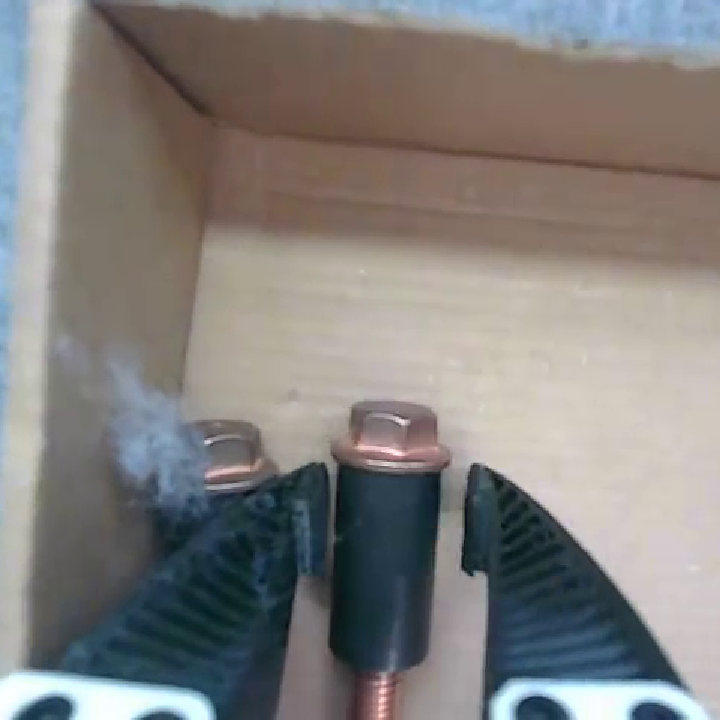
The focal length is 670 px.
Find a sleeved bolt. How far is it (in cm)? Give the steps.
Location: (384, 578)
Edges: (335, 559), (434, 560)
Span in the image = √((434 - 335)² + (560 - 559)²) = 99 px
Real span ≈ 1.7 cm
Distance = focal length × real span / span in the image = 670 × 1.7 / 99 = 11.5 cm
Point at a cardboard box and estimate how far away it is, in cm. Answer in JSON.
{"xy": [489, 195], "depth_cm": 12.6}
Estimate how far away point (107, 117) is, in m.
0.082
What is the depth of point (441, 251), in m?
0.126
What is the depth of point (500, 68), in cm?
8.3
